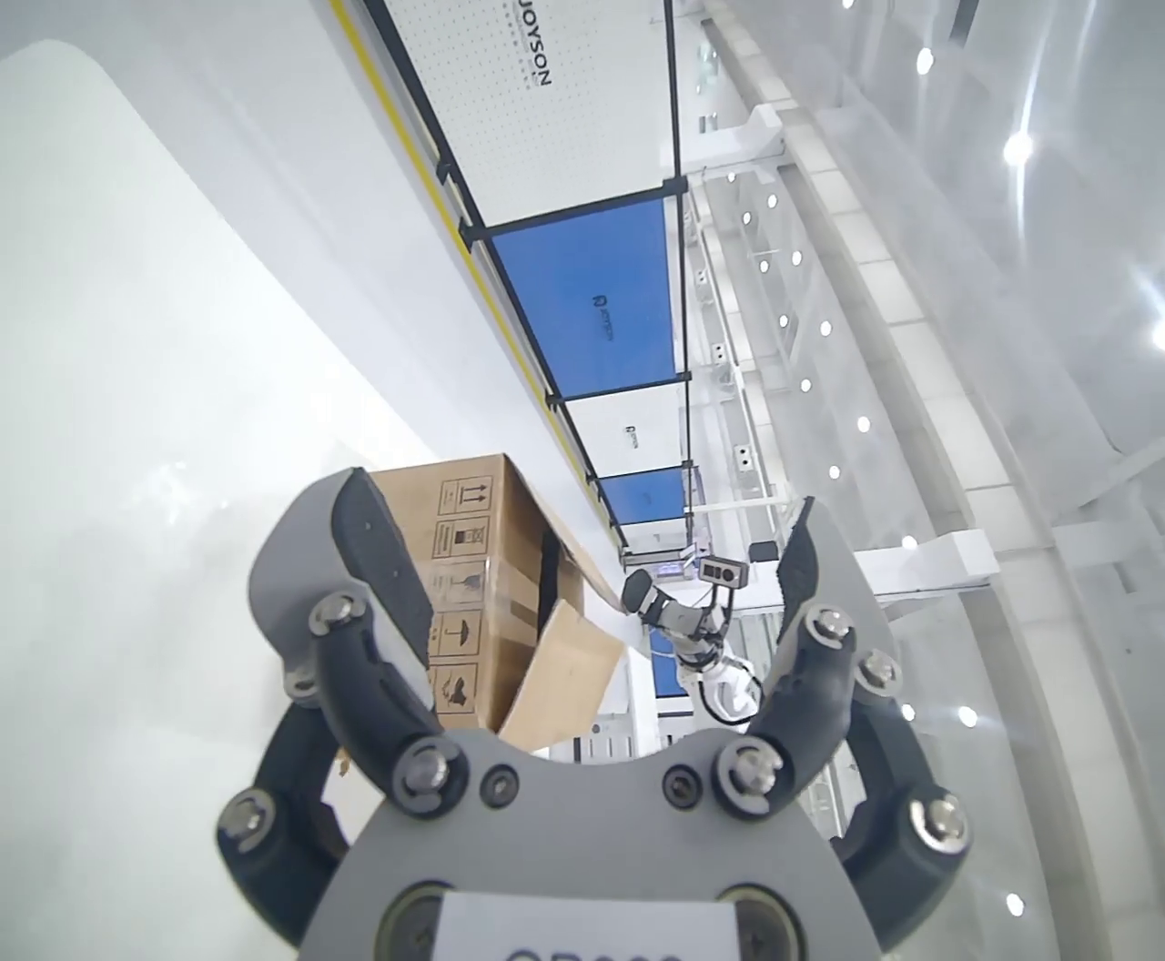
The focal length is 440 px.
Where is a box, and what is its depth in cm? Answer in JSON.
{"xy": [499, 569], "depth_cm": 36.2}
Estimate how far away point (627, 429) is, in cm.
386.7
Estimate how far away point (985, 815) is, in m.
5.266
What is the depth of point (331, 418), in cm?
40.5
